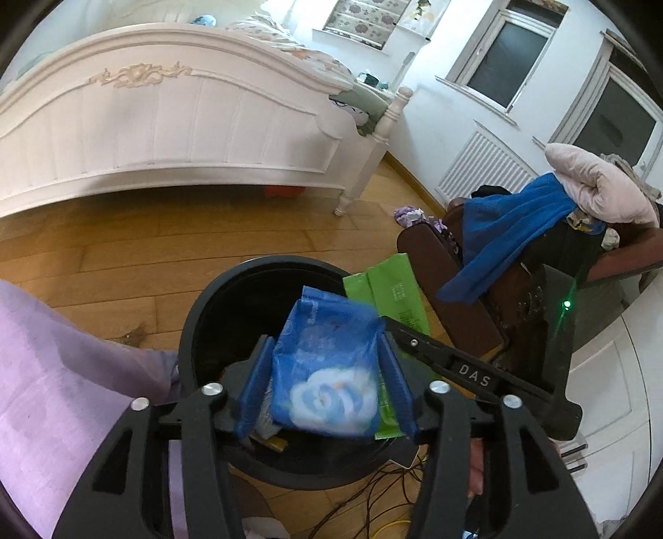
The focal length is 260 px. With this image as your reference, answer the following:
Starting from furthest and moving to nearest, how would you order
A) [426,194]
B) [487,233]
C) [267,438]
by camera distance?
[426,194], [487,233], [267,438]

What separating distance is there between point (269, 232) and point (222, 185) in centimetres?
35.9

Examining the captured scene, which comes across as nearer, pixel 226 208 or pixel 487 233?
pixel 487 233

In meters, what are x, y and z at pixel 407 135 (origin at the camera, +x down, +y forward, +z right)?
(-1.241, 1.911, 0.716)

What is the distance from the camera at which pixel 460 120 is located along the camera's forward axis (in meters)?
1.42

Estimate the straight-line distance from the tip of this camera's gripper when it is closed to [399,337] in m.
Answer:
0.08

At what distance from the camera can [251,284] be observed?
306 millimetres

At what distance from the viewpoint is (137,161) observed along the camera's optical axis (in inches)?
23.96

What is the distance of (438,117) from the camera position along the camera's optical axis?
5.230 ft

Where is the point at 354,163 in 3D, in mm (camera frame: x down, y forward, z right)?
(-499, 1042, 123)

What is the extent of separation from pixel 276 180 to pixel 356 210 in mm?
553

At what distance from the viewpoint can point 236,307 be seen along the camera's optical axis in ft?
1.02

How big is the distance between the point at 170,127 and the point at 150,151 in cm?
10.7

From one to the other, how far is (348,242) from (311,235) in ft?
0.59

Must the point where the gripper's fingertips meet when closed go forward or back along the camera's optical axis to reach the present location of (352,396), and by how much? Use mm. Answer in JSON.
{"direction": "back", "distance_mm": 43}

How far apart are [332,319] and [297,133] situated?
0.89 m

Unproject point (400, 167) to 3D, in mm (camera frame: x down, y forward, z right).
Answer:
(-980, 2067, 659)

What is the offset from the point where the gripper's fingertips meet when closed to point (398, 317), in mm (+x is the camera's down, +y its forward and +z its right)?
(3, 99, 68)

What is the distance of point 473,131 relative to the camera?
1364 mm

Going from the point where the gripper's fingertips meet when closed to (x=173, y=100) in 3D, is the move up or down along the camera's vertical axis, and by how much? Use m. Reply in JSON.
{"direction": "up", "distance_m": 0.552}

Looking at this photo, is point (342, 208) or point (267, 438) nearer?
point (267, 438)

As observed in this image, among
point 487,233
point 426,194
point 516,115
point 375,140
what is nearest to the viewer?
point 487,233

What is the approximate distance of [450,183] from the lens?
1579 millimetres

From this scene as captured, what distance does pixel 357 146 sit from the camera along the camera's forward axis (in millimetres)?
971

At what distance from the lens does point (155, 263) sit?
0.71 metres

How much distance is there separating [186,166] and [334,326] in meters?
0.88

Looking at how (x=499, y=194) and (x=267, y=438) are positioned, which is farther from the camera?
(x=499, y=194)
